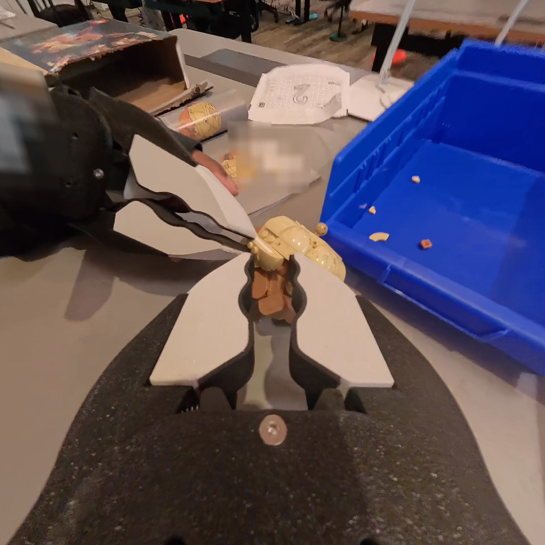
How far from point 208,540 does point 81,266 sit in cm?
28.8

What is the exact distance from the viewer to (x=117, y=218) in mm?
154

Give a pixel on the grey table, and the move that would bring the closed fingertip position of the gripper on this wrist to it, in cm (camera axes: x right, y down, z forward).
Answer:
(87,294), offset (-18.1, 3.1, 8.1)

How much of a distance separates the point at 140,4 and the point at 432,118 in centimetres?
365.1

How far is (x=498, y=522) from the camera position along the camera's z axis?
0.04 metres

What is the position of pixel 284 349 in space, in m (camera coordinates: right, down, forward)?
(0.010, 0.064, 0.190)

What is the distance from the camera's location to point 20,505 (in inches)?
5.69

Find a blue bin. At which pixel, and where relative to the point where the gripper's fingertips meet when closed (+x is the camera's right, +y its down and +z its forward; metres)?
(441, 220), offset (0.187, -0.048, 0.108)

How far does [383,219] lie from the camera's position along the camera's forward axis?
0.26m

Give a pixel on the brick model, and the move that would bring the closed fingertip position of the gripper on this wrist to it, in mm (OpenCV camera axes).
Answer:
[298, 244], offset (17, -9, 4)

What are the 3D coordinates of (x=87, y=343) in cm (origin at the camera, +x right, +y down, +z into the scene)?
(-16.1, 6.2, 19.9)

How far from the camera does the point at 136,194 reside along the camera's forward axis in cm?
16.6

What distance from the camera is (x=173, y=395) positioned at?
5.9 cm

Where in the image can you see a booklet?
(281,176)

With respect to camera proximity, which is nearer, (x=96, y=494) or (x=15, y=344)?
(x=96, y=494)

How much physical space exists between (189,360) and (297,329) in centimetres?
3.6

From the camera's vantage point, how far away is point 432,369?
0.220 feet

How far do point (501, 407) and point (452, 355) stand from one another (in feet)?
0.13

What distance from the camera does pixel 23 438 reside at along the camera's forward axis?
0.535ft

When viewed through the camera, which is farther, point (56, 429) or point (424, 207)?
point (424, 207)

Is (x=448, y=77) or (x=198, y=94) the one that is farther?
(x=198, y=94)
